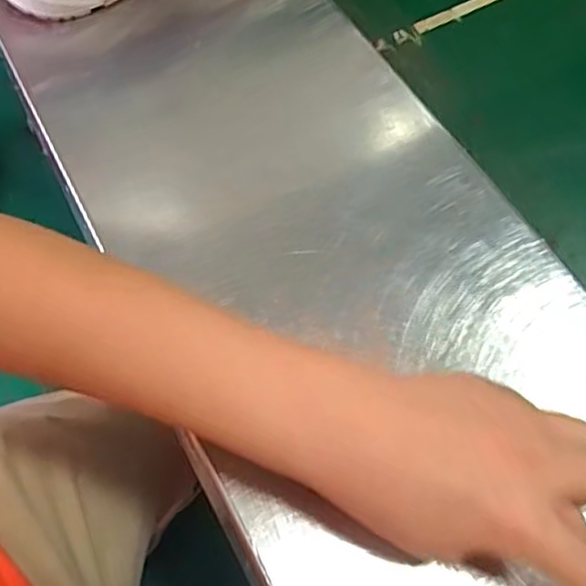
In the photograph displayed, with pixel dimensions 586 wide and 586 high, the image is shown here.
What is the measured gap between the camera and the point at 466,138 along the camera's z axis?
1.618 feet

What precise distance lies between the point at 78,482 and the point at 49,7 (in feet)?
1.162

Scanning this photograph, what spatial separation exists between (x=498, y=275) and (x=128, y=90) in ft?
1.136

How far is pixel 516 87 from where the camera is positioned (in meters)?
0.526

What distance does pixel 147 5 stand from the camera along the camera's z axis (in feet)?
1.654

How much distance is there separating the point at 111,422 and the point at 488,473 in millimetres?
360

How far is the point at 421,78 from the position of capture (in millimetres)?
508

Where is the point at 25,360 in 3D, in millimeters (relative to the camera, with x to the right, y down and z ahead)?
(-119, 28, 305)

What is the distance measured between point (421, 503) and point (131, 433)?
1.081 ft

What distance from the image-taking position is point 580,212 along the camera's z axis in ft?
1.573

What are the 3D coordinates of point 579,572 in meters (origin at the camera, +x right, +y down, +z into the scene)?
(0.109, 0.105, 0.297)

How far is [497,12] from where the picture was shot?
1.824ft

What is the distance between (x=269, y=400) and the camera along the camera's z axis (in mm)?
297

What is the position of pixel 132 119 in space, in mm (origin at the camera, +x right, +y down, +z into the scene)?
(-145, -157, 594)

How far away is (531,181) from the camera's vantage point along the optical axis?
1.601ft

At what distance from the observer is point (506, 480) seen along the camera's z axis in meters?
0.291
